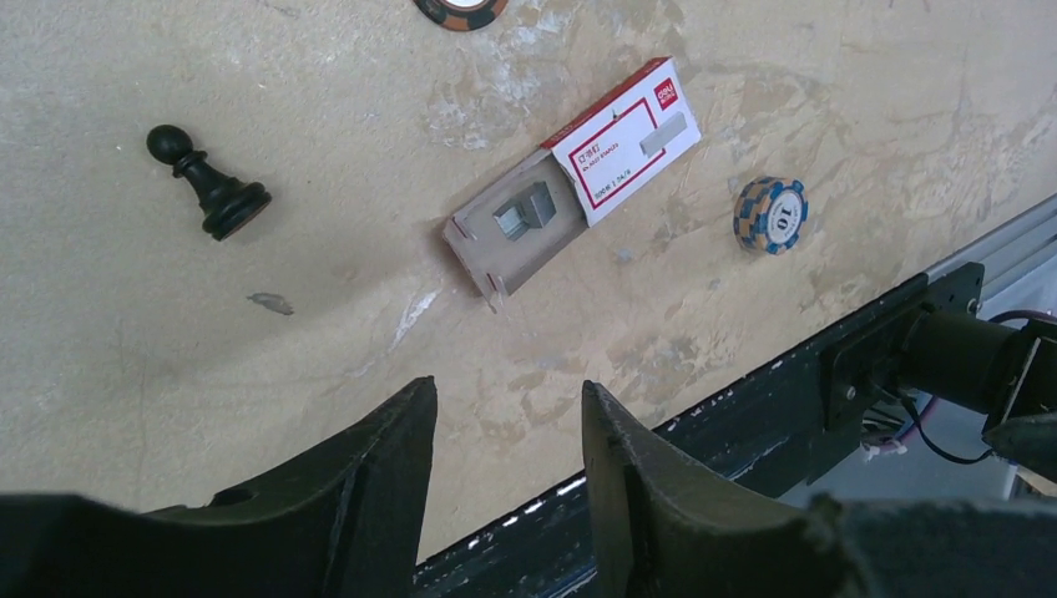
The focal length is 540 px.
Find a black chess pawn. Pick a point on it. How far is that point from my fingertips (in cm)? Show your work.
Where the fingertips would meet: pixel (507, 391), depth ≈ 14.8 cm
Black chess pawn: pixel (232, 199), depth ≈ 15.0 cm
Ahead = object depth − fingertip depth = 15.0 − 14.8 = 0.2 cm
Right of the fingertips ≈ -7.8 cm
Down from the fingertips ≈ -5.3 cm
Total distance = √(ahead² + right² + down²) = √(0.2² + (-7.8)² + (-5.3)²) = 9.4 cm
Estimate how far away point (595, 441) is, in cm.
11.2
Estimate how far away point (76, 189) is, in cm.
14.5
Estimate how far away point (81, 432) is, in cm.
16.3
